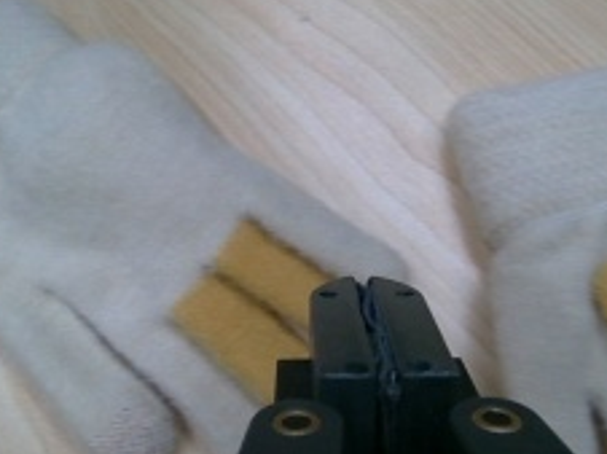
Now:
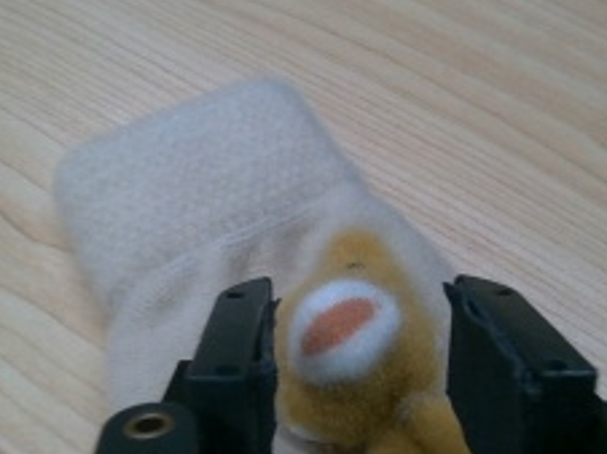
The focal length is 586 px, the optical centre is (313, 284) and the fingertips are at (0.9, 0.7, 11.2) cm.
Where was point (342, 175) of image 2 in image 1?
out of view
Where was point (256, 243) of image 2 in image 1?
out of view
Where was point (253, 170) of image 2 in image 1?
out of view
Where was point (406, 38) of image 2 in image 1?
out of view
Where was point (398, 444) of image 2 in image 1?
out of view
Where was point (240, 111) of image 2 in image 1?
out of view
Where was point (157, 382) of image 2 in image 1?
[539, 306]
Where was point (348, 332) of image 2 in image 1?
out of view
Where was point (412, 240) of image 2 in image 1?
out of view
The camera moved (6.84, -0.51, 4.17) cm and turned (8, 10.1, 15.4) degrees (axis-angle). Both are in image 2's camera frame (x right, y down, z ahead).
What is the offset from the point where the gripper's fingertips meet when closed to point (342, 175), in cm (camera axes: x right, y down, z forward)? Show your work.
Match in image 1: out of view, so can't triangulate
Estimated depth ≈ 16.1 cm
Right of the camera = (x - centre x) · depth / focal length = (342 - 313) · 16.1 / 586 = 0.8 cm
Down from the camera = (y - centre y) · depth / focal length = (175 - 284) · 16.1 / 586 = -3.0 cm
Offset = (right, down, depth) - fingertips = (0.8, -3.0, 16.1) - (0.9, 0.7, 11.2) = (-0.1, -3.7, 4.9) cm
Would the fingertips close on that exact spot? no
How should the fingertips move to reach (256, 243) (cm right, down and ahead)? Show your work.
Match in image 1: out of view, so can't triangulate
Estimated depth ≈ 15.2 cm
Right of the camera = (x - centre x) · depth / focal length = (256 - 313) · 15.2 / 586 = -1.5 cm
Down from the camera = (y - centre y) · depth / focal length = (243 - 284) · 15.2 / 586 = -1.1 cm
Offset = (right, down, depth) - fingertips = (-1.5, -1.1, 15.2) - (0.9, 0.7, 11.2) = (-2.4, -1.8, 4.0) cm
Would the fingertips close on that exact spot? no
